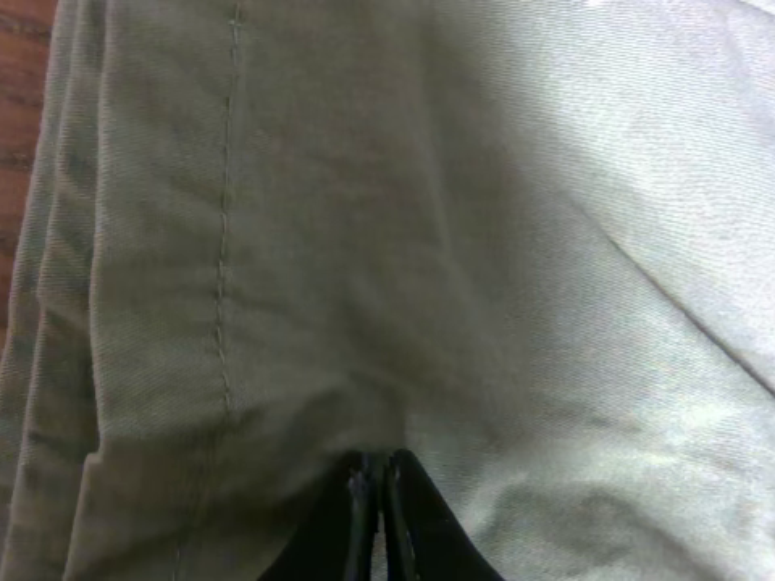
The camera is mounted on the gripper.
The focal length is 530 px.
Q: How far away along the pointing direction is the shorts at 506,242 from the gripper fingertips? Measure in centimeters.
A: about 2.7 centimeters
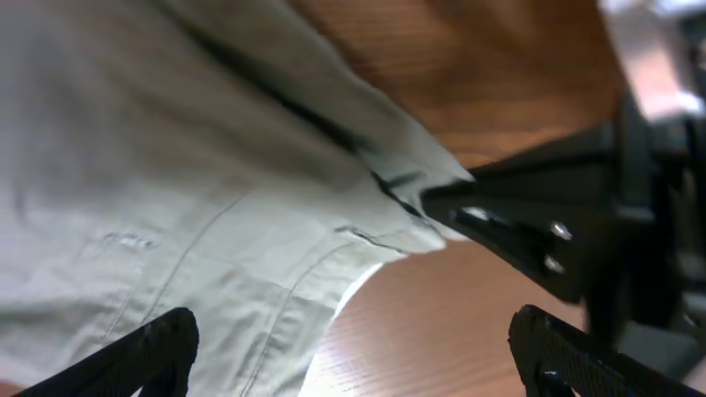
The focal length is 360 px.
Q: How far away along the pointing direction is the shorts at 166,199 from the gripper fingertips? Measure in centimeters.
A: about 12.4 centimeters
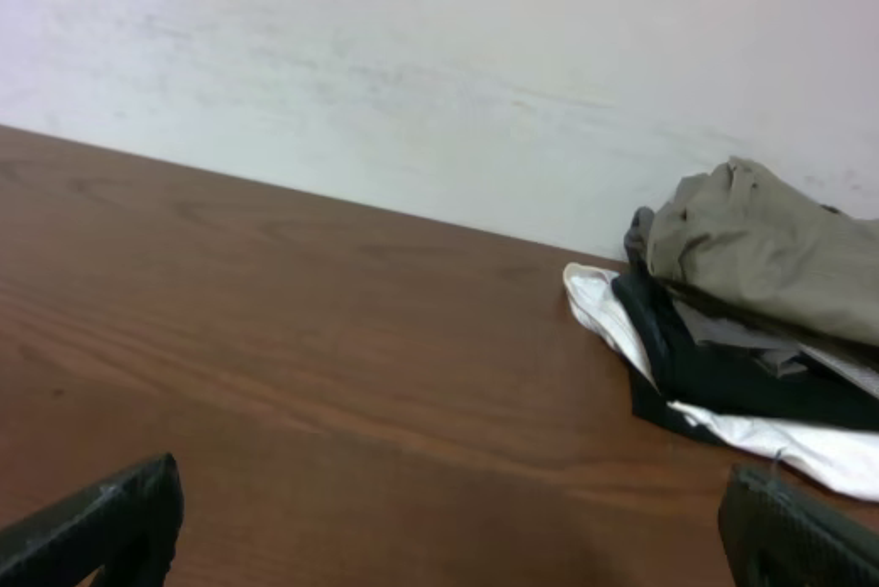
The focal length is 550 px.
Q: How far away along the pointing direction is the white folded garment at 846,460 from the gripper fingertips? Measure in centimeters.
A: about 20.5 centimeters
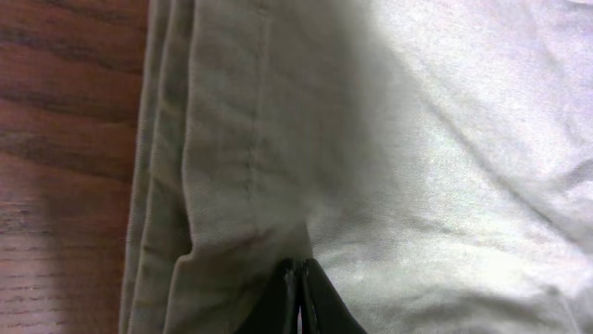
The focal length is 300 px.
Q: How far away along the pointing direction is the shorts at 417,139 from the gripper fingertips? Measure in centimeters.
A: about 3.8 centimeters
